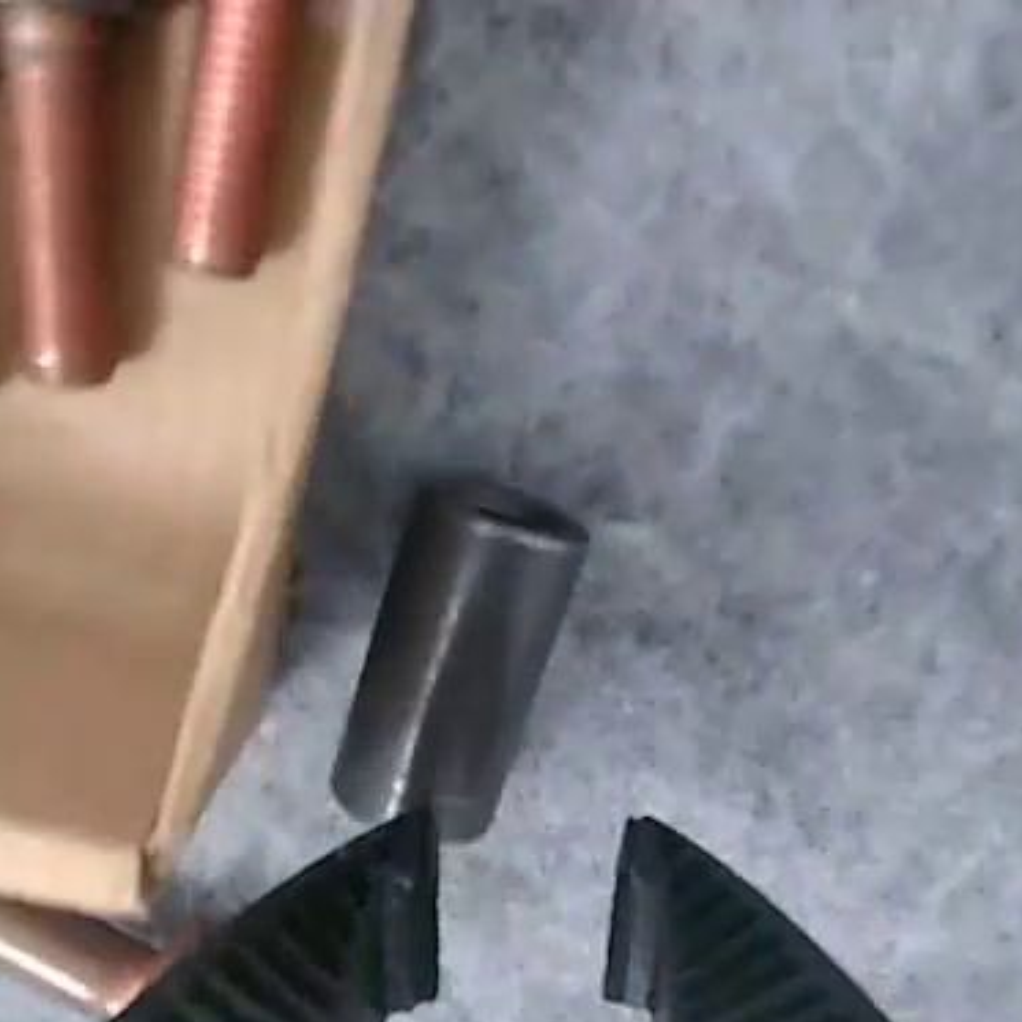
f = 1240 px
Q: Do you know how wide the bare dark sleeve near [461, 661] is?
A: Approx. 1.8 centimeters.
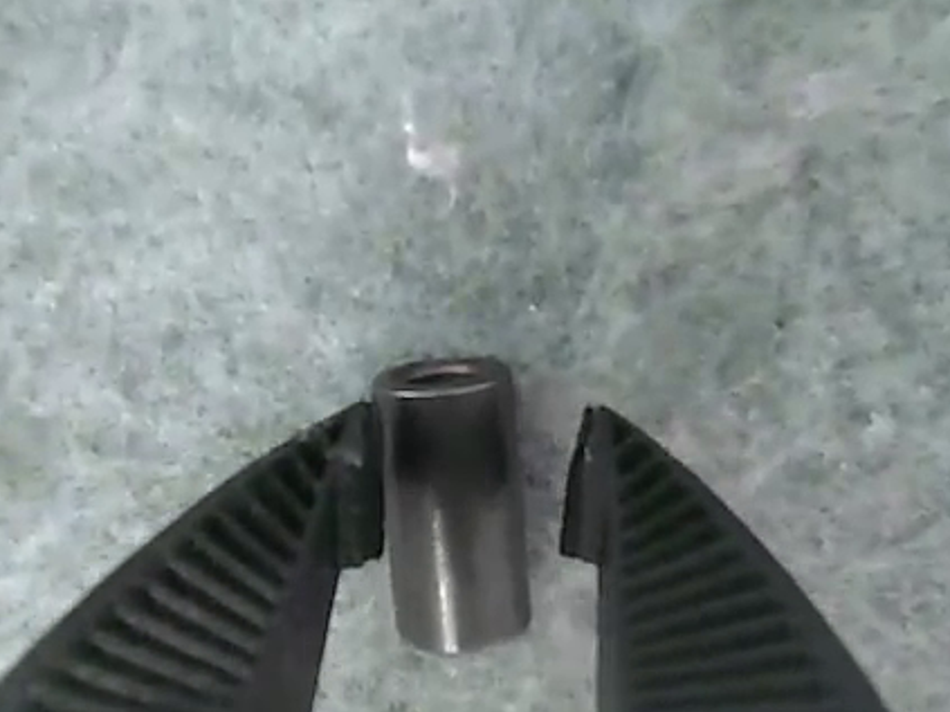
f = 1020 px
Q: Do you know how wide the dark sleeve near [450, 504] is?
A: Approx. 1.7 centimeters.
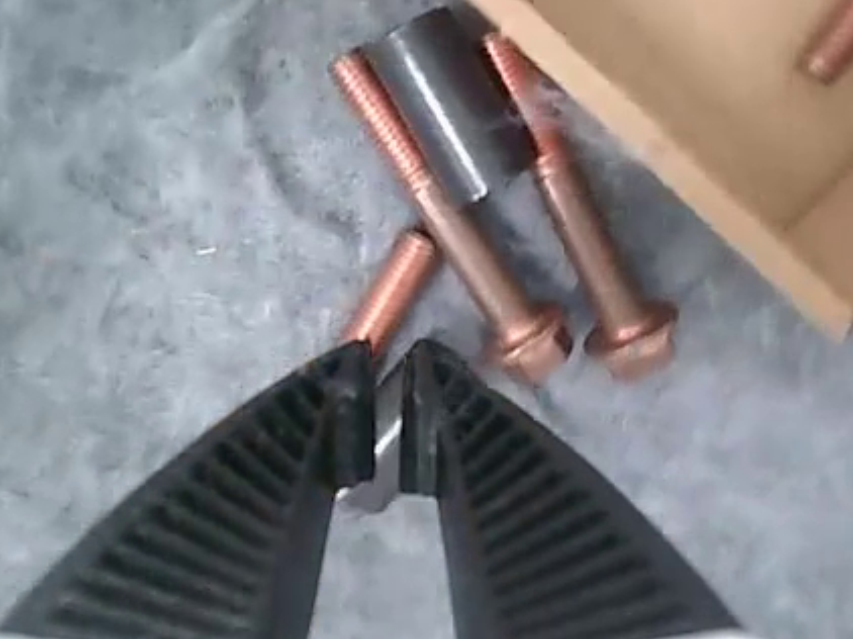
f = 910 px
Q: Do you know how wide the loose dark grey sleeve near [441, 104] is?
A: Approx. 2.0 centimeters.
